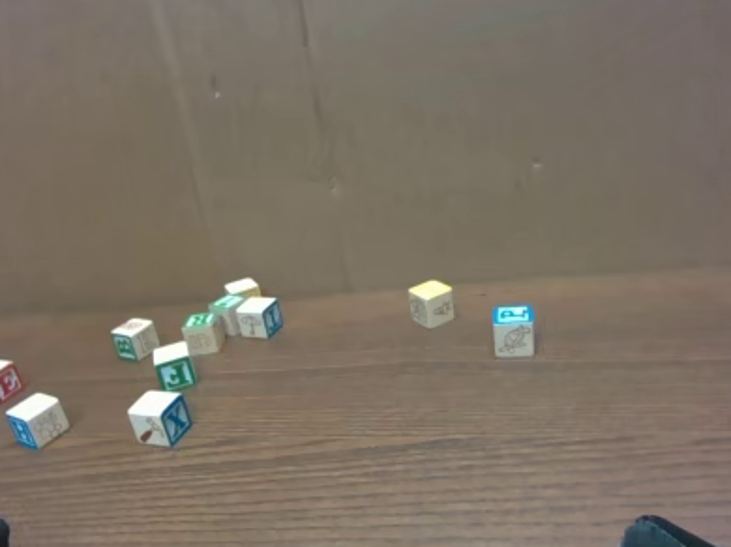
Which way, right or left, should you tell someone standing in front of the camera and facing it to turn so the small letter cube at (38,418) is straight ahead?
1) right 2) left
=> 1
Suppose the small letter cube at (38,418) is moved to where the whitish cube at (512,315) now sits. Which way does it go in the image, right or left?
1) left 2) right
=> 2
Would the whitish cube at (512,315) be in the half of this photo touching the neighbouring image if the neighbour went on the right?
1) yes 2) no
=> 1
With y measured downward from the top of the image, whose center has the higher y number, the small letter cube at (38,418) or the whitish cube at (512,315)?
1) the small letter cube 2) the whitish cube
=> 1
